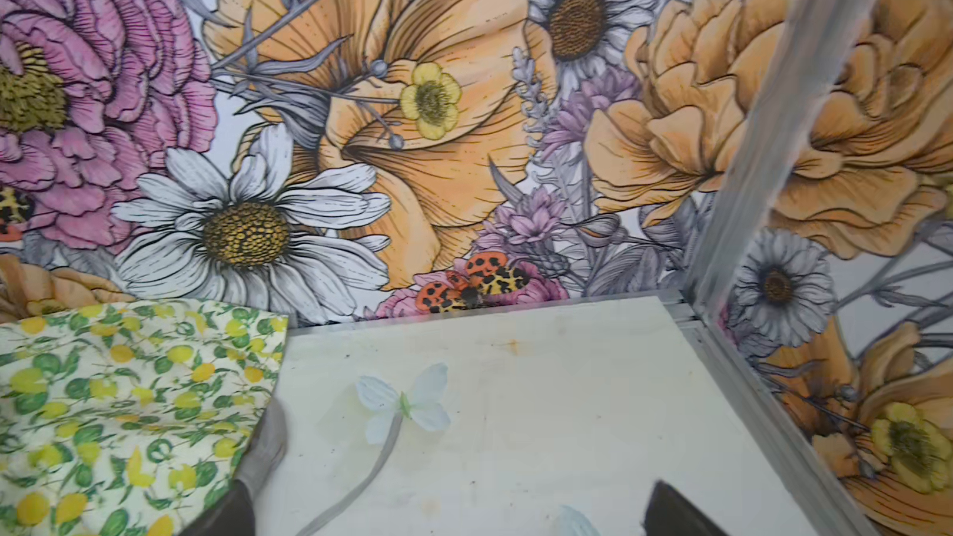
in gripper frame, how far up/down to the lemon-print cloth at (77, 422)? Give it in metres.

It's 0.173 metres down in the gripper's frame.

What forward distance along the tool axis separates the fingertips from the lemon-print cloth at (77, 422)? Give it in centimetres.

The lemon-print cloth at (77, 422): 19.9 centimetres.

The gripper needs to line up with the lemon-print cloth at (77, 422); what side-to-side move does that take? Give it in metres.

Around 0.324 metres to the left.

